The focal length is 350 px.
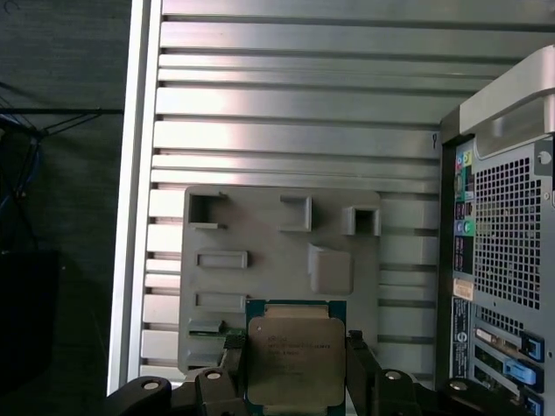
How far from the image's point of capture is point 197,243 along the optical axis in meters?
0.386

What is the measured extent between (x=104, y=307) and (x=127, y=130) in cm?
104.8

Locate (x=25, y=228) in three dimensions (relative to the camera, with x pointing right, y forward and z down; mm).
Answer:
(-916, 1244, 73)

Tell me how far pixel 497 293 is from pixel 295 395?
0.739 ft

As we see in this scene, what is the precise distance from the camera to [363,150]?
39.5 centimetres

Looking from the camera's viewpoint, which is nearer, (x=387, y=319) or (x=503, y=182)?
(x=503, y=182)

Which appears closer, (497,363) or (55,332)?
(497,363)

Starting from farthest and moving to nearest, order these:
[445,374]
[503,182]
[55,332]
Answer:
[55,332] → [445,374] → [503,182]

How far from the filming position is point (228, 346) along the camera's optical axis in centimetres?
13.9

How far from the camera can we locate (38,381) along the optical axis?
1222 millimetres

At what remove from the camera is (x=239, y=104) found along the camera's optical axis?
0.402 m

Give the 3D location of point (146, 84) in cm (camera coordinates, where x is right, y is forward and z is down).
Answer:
(-15.4, 40.6, -14.5)

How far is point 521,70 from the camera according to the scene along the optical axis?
0.249 meters

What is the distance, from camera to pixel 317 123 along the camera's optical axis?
40.0cm

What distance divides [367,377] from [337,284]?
0.413 feet

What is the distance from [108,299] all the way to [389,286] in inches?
45.37

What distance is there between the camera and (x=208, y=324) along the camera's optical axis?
0.365 metres

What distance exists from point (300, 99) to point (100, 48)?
1259 millimetres

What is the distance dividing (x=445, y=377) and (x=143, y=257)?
1.162ft

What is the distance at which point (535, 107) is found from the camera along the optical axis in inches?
10.07

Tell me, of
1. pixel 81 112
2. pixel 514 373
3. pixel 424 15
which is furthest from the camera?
pixel 81 112

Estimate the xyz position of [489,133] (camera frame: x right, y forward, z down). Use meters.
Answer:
(0.193, 0.314, -0.068)

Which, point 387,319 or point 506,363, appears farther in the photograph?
point 387,319
